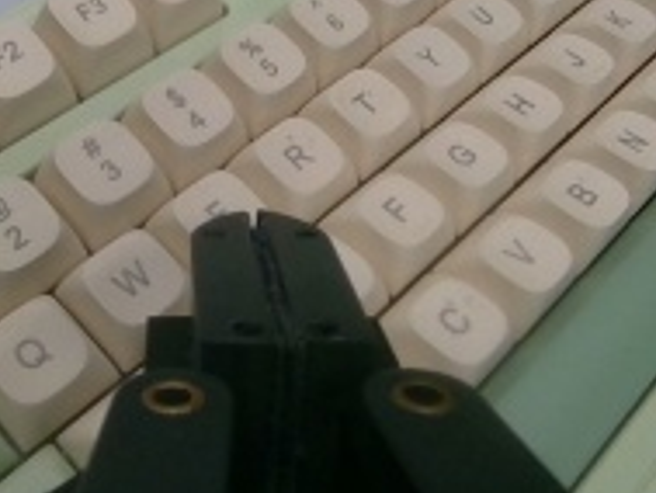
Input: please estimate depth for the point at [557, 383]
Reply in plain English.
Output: The point at [557, 383] sits 4.9 inches from the camera.
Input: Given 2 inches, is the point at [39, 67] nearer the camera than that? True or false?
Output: False.
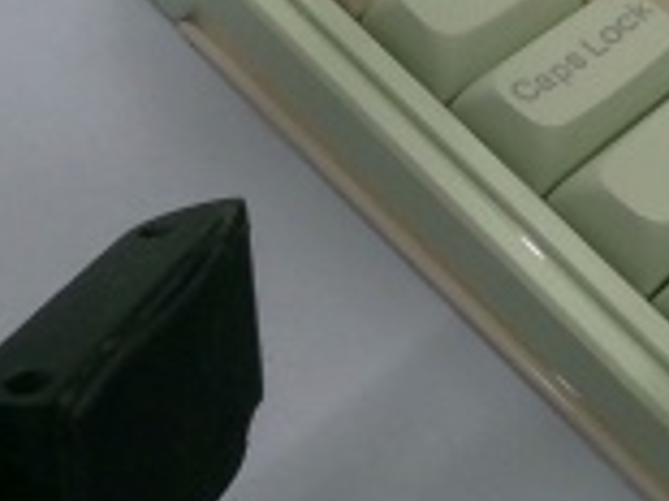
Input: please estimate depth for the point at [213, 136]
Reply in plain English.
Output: The point at [213, 136] sits 6.2 inches from the camera.
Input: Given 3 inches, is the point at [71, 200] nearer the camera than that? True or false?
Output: False.
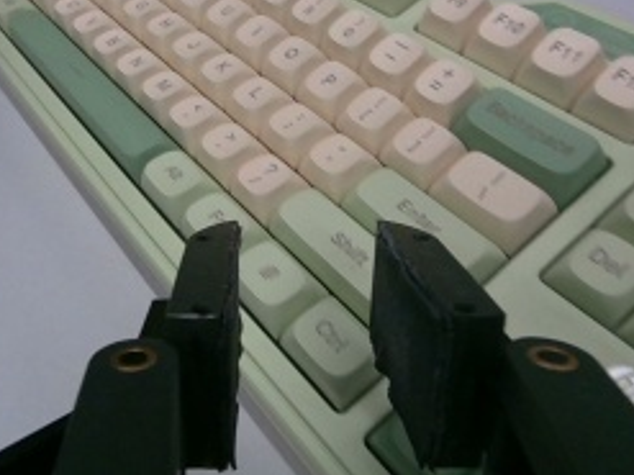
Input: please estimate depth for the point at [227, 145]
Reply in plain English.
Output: The point at [227, 145] sits 6.5 inches from the camera.
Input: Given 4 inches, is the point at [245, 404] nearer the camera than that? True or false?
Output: False.
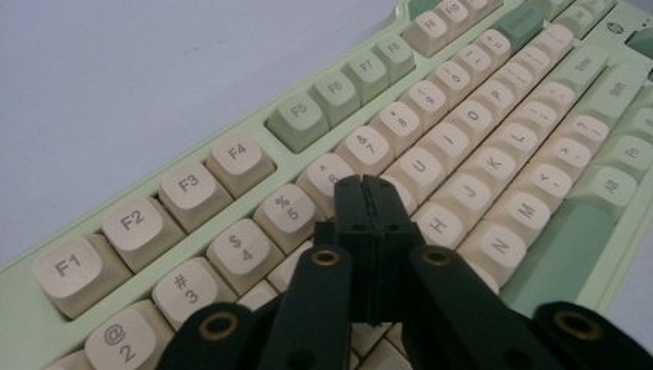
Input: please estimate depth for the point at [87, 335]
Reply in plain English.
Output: The point at [87, 335] sits 3.6 inches from the camera.
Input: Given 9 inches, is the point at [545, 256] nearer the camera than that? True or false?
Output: True.
